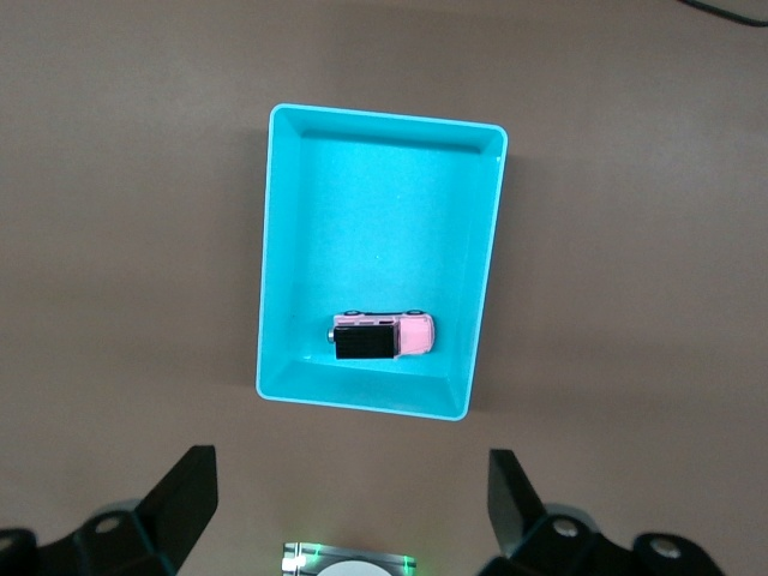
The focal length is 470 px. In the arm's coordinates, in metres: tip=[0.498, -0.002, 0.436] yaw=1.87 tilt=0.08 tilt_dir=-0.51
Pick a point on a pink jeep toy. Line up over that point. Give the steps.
Pink jeep toy: at (361, 335)
Spot straight below the gripper: (394, 278)
Gap right in the picture ≈ -0.039 m
Gap up in the picture ≈ -0.061 m
Picture right, in the arm's axes = (cos(yaw), sin(yaw)) = (cos(1.87), sin(1.87)) = (-0.295, 0.956)
Picture up, in the arm's axes = (-sin(yaw), cos(yaw)) = (-0.956, -0.295)
Move = gap right × picture right + gap up × picture up = -0.039 × (-0.295, 0.956) + (-0.061) × (-0.956, -0.295) = (0.070, -0.019) m
Target = tip + move = (0.498, -0.002) + (0.070, -0.019) = (0.568, -0.021) m
Length of the move = √(0.070² + (-0.019)²) = 0.073 m
Lined up already (within 0.02 m)? 0.073 ≥ 0.02, so no
